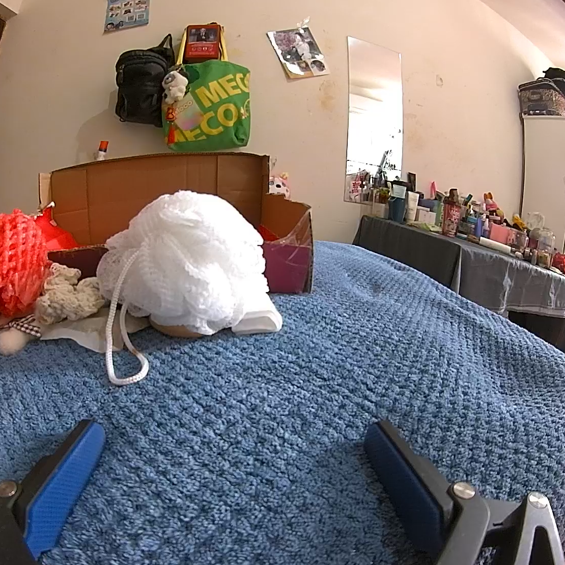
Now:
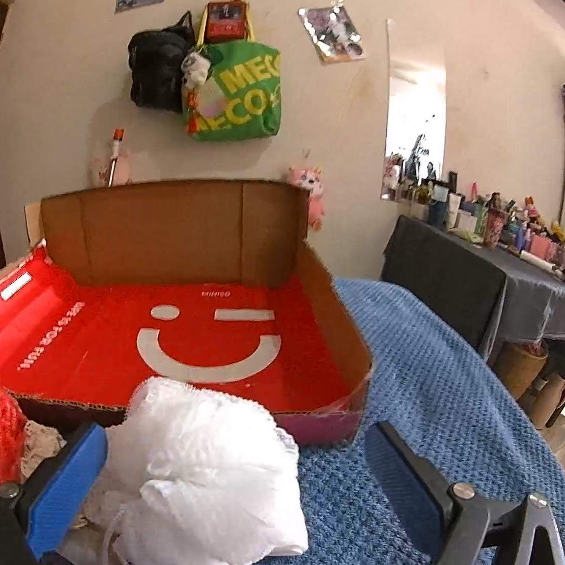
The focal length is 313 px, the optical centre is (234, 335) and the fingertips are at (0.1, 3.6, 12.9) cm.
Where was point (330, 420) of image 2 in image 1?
[286, 252]
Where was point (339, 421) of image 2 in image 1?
[294, 255]
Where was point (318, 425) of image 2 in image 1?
[279, 258]
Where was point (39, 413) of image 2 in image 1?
[61, 260]
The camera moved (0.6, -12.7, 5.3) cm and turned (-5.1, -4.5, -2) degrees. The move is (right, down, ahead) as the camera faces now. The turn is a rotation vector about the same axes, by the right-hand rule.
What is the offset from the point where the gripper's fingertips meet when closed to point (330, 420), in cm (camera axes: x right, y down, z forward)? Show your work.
Match in image 1: (286, 252)
Lens distortion: small
Without the rotation = (286, 252) rotated by (5.1, 4.5, 2) degrees = (317, 222)
Disparity in y = 222 − 420 = -198 px
Pixels from centre = 222 − 335 = -113 px
Depth = (focal length × move down − pixels from centre × move ahead) ÷ disparity = (313 × (-12.7) − (-113) × 5.3) ÷ (-198) = (-3975.1 − (-598.9)) ÷ (-198) = -3376.2 ÷ (-198) = 17.1 cm
Right of the camera ≈ 5.6 cm
Down from the camera ≈ 4.9 cm
From the fingertips = (right, down, depth) − fingertips = (5.6, 4.9, 17.1) − (0.1, 3.6, 12.9) = (5.5, 1.3, 4.2) cm
Would the fingertips close on that exact spot? no
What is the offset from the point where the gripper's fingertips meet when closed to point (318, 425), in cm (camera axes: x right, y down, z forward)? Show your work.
Match in image 1: (279, 258)
Lens distortion: small
Without the rotation = (279, 258) rotated by (5.1, 4.5, 2) degrees = (309, 228)
Disparity in y = 228 − 425 = -197 px
Pixels from centre = 228 − 335 = -107 px
Depth = (focal length × move down − pixels from centre × move ahead) ÷ disparity = (313 × (-12.7) − (-107) × 5.3) ÷ (-197) = (-3975.1 − (-567.1)) ÷ (-197) = -3408 ÷ (-197) = 17.3 cm
Right of the camera ≈ 4.9 cm
Down from the camera ≈ 5.2 cm
From the fingertips = (right, down, depth) − fingertips = (4.9, 5.2, 17.3) − (0.1, 3.6, 12.9) = (4.8, 1.6, 4.4) cm
Would the fingertips close on that exact spot? no
